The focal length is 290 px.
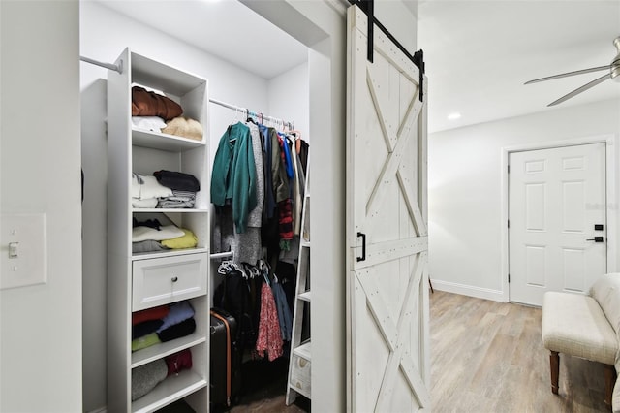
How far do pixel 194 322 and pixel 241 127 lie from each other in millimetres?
1322

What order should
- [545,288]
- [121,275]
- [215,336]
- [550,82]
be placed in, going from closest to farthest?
[121,275]
[215,336]
[550,82]
[545,288]

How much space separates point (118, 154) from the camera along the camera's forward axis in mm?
1562

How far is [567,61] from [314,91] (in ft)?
8.32

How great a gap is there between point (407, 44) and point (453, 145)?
10.1ft

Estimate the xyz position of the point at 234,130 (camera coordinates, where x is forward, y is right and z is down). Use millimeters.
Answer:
(2047, -537, -544)

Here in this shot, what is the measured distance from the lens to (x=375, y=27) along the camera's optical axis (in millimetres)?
1320

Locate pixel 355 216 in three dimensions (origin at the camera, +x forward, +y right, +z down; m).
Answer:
(1.18, 0.19, 0.04)

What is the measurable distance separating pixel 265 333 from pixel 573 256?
3781mm

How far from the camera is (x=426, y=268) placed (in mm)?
1802

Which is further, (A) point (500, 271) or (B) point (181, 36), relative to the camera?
(A) point (500, 271)

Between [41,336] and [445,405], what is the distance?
2291mm

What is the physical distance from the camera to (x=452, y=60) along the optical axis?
2.36m

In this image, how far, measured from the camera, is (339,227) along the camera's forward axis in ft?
4.05

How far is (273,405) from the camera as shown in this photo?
1.89 meters

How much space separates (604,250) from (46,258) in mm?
4723

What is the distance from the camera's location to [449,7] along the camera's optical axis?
1.72 m

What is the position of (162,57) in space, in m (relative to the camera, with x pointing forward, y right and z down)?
(1.99, -1.03, -1.03)

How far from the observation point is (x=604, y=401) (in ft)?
6.22

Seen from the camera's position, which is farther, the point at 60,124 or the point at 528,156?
the point at 528,156

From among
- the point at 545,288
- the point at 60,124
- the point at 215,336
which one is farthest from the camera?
the point at 545,288

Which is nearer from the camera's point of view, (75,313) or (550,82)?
(75,313)

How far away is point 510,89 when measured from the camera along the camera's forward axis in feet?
9.62
